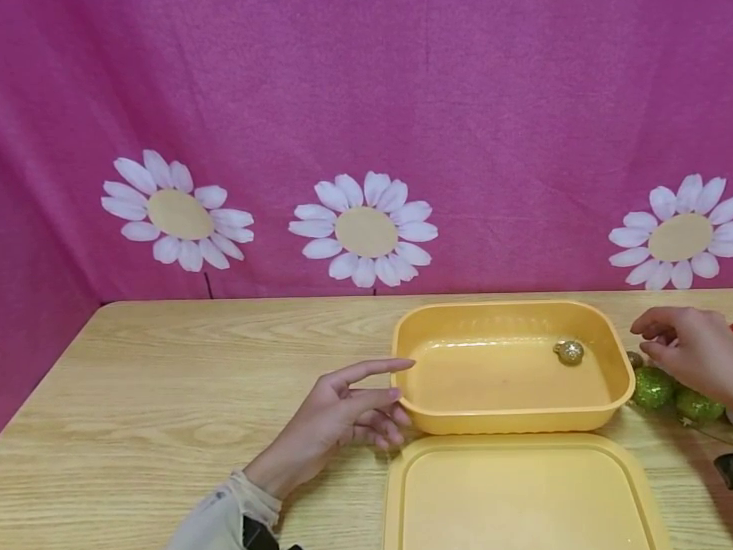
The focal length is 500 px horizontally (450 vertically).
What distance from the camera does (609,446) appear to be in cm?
47.3

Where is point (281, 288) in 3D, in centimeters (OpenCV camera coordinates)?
(-11.6, 2.0, 71.9)

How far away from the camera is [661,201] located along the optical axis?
0.555 meters

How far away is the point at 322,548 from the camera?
448mm

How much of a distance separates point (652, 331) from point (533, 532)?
25.4 centimetres

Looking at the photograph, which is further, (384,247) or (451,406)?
(384,247)

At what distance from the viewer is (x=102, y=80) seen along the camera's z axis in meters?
0.531

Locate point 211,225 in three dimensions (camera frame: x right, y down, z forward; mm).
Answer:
(-190, -69, 652)

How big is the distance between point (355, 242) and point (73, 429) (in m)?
0.384

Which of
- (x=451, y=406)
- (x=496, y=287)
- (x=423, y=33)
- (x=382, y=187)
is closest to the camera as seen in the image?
(x=423, y=33)

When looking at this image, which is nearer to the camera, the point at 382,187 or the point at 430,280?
the point at 382,187

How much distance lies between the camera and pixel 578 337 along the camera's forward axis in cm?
57.6

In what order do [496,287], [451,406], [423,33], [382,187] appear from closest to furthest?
[423,33] → [451,406] → [382,187] → [496,287]

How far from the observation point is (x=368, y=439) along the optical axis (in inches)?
20.17

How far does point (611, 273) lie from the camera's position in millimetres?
632

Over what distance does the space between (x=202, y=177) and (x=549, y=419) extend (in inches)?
18.80

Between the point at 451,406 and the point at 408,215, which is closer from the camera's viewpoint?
the point at 451,406

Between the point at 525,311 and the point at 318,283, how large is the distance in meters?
0.285

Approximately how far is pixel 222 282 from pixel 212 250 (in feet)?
0.198

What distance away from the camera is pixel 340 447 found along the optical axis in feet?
1.703

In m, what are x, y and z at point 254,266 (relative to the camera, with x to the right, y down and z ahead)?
(-0.147, -0.012, 0.691)

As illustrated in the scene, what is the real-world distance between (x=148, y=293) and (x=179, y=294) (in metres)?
0.043

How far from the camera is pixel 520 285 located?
2.202 feet
